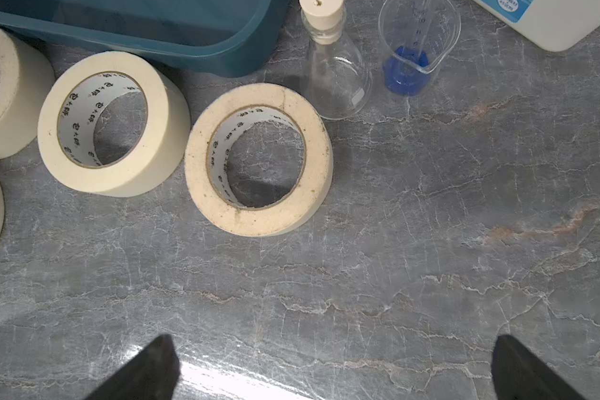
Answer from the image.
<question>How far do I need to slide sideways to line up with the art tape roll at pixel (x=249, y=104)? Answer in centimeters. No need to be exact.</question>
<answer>Left: 7 cm</answer>
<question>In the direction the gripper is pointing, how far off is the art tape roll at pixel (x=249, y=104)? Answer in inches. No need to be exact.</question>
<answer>8 in</answer>
